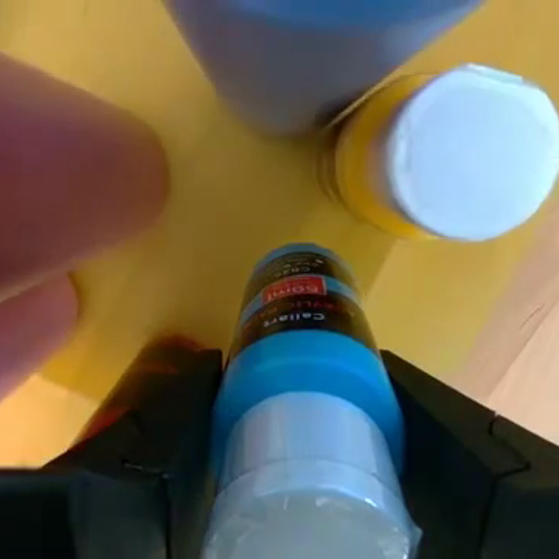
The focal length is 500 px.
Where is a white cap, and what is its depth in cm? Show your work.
Location: (474, 140)
Edge pixels: (446, 236), (501, 71)
Apparent size = sqrt((501 - 446)**2 + (236 - 71)**2) = 174 px
True size ~ 2.6 cm
Distance from the camera = focal length * true size / apparent size = 500 * 2.6 / 174 = 7.5 cm
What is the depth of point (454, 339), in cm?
18.5
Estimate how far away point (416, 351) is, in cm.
18.7
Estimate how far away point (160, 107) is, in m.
0.17
